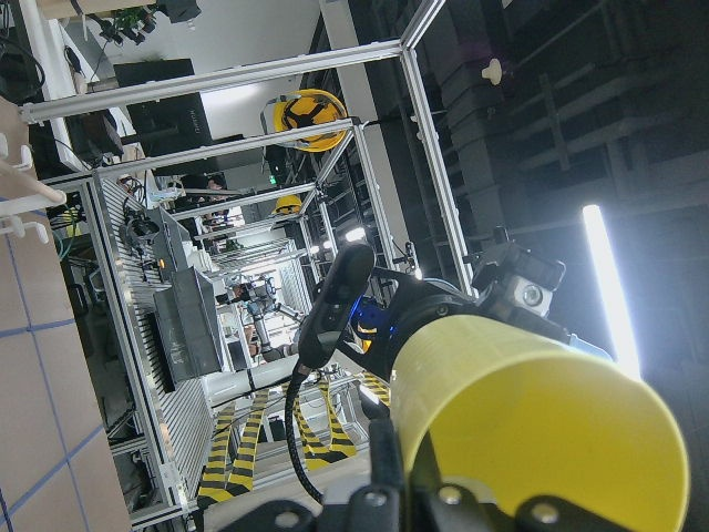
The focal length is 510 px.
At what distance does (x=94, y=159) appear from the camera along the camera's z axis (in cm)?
184.6

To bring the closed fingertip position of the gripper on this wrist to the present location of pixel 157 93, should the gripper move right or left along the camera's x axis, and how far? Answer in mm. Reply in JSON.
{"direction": "left", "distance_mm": 475}

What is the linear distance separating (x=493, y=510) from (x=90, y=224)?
1826mm

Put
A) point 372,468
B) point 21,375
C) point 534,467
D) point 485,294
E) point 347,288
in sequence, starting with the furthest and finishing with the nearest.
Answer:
point 21,375 > point 347,288 > point 485,294 > point 534,467 > point 372,468

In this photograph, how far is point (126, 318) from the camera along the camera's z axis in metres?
1.667

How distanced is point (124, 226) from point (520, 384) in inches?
76.32

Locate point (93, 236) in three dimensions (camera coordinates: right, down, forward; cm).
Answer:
(-86.6, -10.3, 168.4)

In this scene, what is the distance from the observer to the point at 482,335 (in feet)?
0.504

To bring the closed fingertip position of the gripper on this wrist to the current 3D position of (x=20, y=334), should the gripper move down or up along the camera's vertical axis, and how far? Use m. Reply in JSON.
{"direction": "down", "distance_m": 0.054}

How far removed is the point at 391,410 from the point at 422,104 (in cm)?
129.5

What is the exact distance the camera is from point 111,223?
1.752m

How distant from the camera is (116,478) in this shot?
1146 mm

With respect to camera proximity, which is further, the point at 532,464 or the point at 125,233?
the point at 125,233

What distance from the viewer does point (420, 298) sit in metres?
0.338

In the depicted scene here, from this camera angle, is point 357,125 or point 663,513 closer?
point 663,513

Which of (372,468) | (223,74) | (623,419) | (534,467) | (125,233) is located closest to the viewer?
(372,468)

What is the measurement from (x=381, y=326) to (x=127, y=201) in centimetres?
202.4

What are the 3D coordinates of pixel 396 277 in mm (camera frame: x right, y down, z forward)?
(27, 7, 360)

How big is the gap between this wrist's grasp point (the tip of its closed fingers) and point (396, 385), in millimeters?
27

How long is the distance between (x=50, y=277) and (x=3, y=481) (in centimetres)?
48.4

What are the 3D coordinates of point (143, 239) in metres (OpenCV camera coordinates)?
(-0.819, -0.108, 1.966)

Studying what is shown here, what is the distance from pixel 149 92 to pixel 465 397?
1194mm

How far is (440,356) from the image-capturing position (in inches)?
6.07

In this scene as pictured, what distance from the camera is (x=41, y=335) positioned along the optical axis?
94.8 centimetres

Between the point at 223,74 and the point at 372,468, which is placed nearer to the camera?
the point at 372,468

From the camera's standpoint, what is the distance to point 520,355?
0.412 feet

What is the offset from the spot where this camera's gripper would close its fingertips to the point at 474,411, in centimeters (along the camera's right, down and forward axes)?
(3.3, -0.1, 4.1)
